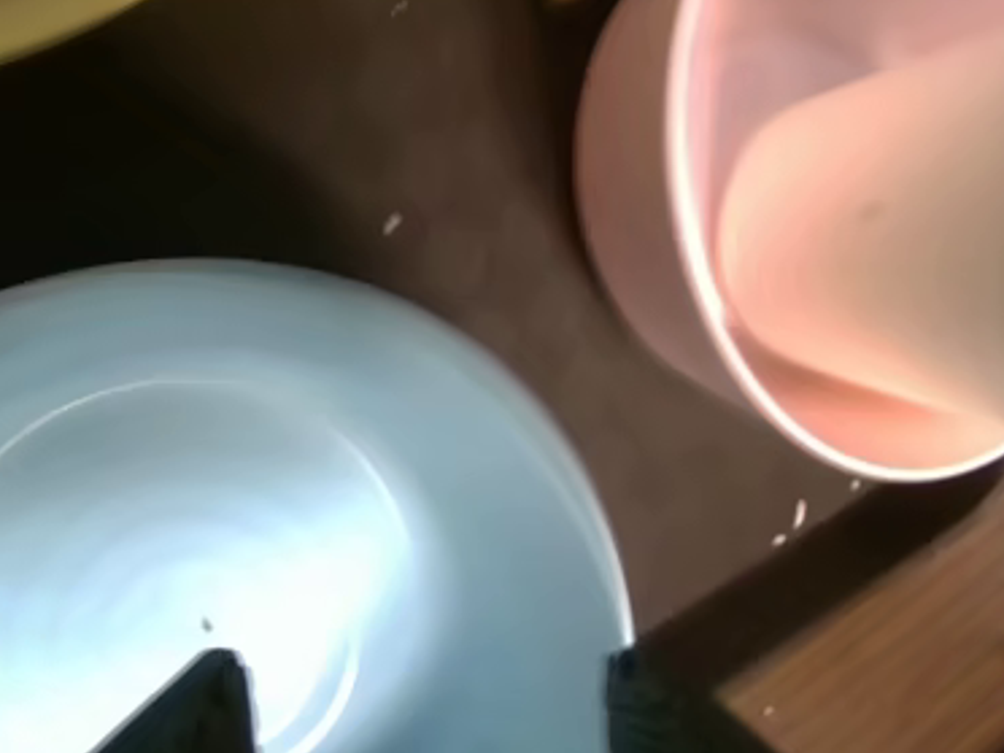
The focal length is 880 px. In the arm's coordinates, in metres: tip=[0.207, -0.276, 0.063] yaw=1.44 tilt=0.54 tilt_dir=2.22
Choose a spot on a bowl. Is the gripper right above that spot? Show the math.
Bowl: pixel (171, 460)
Going straight down, the gripper lands at: (272, 547)
Error right in the image: about -0.016 m
Error up in the image: about 0.016 m
Image right, in the arm's axes = (cos(yaw), sin(yaw)) = (cos(1.44), sin(1.44)) = (0.130, 0.991)
Image up, in the arm's axes = (-sin(yaw), cos(yaw)) = (-0.991, 0.130)
Move = error right * image right + error up * image up = -0.016 * (0.130, 0.991) + 0.016 * (-0.991, 0.130) = (-0.018, -0.014) m
Target = tip + move = (0.207, -0.276) + (-0.018, -0.014) = (0.189, -0.290) m
Length of the move = sqrt((-0.018)^2 + (-0.014)^2) = 0.023 m
Lined up (within 0.02 m)? 0.023 >= 0.02, so no
